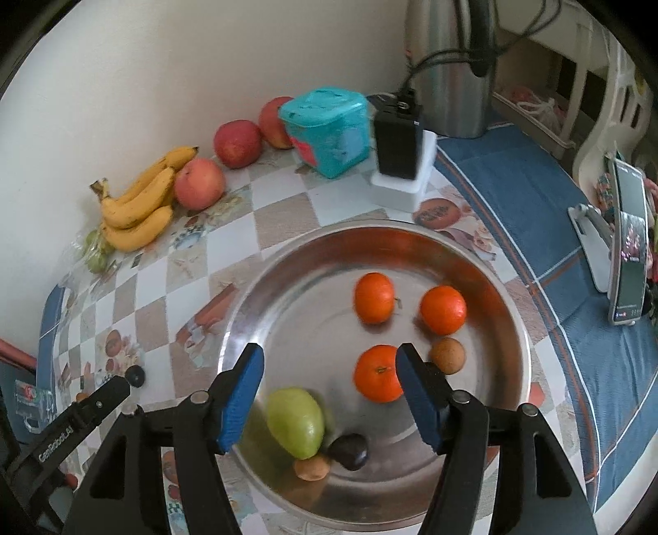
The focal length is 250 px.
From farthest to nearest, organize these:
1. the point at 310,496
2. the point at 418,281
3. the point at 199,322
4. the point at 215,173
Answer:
the point at 215,173 → the point at 199,322 → the point at 418,281 → the point at 310,496

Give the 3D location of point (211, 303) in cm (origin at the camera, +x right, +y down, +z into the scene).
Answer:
(-12.0, 2.1, 24.1)

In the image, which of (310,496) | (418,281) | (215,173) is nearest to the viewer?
(310,496)

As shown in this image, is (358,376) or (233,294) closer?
(358,376)

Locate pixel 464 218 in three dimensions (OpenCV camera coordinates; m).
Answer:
(0.136, -0.064, 0.219)

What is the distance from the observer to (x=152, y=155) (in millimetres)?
328

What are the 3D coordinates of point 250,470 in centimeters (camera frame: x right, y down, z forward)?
(-5.6, 13.4, 13.8)

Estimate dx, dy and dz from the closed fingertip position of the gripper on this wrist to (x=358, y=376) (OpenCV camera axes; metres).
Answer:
(0.019, 0.025, 0.030)

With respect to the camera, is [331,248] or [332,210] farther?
[332,210]

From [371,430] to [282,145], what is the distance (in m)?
0.354

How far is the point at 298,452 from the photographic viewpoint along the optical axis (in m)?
0.142

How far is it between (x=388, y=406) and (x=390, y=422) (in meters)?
0.013

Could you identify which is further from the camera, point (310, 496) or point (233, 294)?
point (233, 294)

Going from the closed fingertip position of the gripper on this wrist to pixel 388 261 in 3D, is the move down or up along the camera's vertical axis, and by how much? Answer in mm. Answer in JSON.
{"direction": "up", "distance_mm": 55}

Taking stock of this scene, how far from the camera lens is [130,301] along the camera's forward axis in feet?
0.904

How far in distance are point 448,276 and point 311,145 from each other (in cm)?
18.7

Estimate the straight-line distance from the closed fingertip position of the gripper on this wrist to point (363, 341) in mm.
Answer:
72

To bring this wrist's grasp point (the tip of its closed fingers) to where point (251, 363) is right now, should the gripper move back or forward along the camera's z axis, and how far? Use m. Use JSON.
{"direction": "back", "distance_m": 0.031}

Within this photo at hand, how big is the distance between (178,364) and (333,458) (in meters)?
0.180

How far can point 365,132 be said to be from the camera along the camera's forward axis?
9.71 inches

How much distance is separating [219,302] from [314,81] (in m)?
0.370

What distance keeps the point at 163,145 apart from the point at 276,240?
1.024 ft

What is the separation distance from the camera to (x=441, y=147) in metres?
0.269

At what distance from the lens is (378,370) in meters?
0.150

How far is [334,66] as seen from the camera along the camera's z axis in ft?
0.982

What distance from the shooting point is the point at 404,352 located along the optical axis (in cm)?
10.1

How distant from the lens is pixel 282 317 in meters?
0.215
